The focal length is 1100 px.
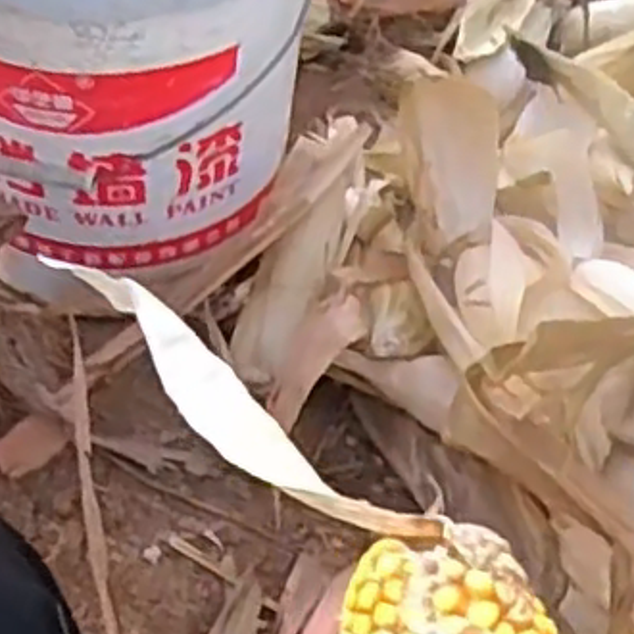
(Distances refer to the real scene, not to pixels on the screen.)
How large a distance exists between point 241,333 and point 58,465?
0.166m

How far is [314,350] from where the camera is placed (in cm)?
76.5

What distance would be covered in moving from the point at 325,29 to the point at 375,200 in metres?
0.291

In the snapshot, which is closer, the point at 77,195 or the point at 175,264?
the point at 77,195

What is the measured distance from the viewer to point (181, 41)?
667 mm

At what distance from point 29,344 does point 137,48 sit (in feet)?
0.753

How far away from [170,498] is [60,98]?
0.288 meters

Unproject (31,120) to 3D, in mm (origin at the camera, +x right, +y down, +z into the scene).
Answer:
(-189, -130, 710)

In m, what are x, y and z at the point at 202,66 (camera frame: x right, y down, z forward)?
(-0.074, -0.162, 0.698)

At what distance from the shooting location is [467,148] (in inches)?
33.95

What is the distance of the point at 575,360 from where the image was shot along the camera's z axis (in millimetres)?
725

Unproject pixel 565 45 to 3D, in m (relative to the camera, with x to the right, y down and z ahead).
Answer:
(0.266, -0.292, 1.186)

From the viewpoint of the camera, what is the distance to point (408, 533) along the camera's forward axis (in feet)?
0.959

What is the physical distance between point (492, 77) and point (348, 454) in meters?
0.446

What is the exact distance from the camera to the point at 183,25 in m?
0.656

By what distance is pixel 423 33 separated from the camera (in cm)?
118.9

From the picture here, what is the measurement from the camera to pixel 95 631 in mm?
705

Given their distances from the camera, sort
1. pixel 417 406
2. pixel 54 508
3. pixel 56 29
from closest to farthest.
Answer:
pixel 56 29, pixel 54 508, pixel 417 406

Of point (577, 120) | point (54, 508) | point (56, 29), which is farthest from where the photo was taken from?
point (577, 120)

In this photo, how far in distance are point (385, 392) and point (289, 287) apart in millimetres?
106

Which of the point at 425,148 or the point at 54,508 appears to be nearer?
the point at 54,508

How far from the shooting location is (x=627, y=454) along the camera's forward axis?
30.36 inches

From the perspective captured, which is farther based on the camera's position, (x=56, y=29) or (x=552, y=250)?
(x=552, y=250)
